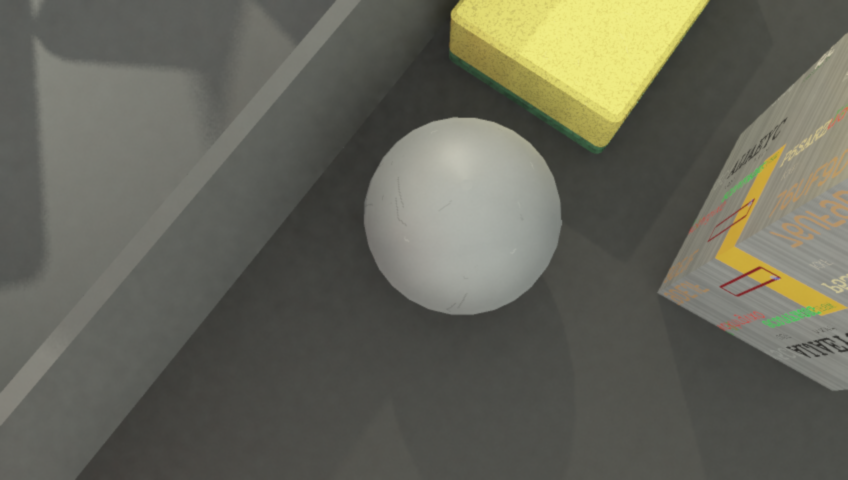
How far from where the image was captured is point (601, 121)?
26.5 cm

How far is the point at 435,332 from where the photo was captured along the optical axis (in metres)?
0.275

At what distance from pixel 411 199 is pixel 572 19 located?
0.332 feet

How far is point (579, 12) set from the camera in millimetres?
270

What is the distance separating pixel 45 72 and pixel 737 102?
281mm

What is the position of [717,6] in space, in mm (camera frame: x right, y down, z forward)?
(123, -98, 308)

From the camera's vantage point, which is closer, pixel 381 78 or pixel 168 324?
pixel 168 324

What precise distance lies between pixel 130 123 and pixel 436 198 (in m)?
0.146

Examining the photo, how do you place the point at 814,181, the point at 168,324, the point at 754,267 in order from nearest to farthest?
the point at 814,181, the point at 754,267, the point at 168,324

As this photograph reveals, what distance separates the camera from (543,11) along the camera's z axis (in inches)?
10.63

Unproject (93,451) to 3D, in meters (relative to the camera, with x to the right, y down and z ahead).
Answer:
(-0.118, 0.075, 0.262)

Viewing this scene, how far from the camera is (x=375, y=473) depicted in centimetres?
26.2

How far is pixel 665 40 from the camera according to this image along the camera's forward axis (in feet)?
0.875

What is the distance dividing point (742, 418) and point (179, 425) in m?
0.204

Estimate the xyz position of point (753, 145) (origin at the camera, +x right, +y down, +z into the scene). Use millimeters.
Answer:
(115, -33, 257)

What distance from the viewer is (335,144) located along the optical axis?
28.3 centimetres

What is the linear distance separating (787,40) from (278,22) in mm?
210

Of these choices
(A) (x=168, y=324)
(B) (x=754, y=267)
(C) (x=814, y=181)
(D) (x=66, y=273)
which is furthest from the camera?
(D) (x=66, y=273)

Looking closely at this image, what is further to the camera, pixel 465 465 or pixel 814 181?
pixel 465 465

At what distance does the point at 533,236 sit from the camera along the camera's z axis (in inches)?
8.89

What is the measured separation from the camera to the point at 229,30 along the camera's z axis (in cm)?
30.3

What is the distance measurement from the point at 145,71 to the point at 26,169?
6.0 centimetres

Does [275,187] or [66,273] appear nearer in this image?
[275,187]
